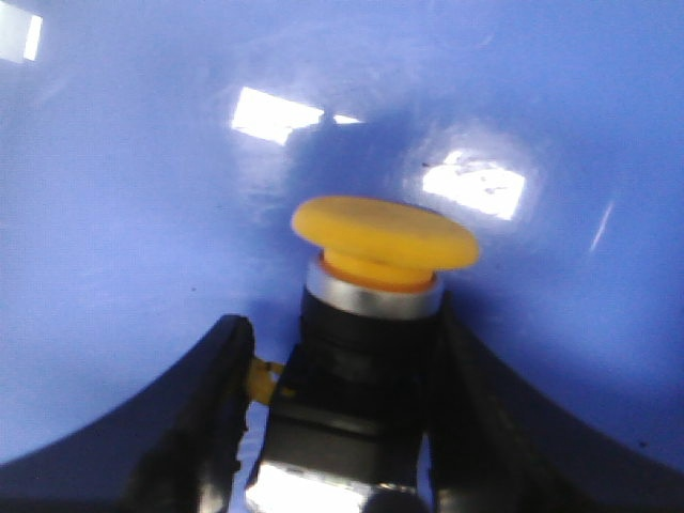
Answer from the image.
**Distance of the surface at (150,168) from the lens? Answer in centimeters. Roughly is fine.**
Approximately 13 centimeters.

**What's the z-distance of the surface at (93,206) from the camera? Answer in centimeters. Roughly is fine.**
I'd estimate 13 centimeters.

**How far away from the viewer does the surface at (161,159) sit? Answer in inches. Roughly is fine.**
5 inches.

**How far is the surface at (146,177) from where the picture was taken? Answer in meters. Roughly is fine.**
Maybe 0.13 meters.

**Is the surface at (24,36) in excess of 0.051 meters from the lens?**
Yes.

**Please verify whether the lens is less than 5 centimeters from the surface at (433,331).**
No.

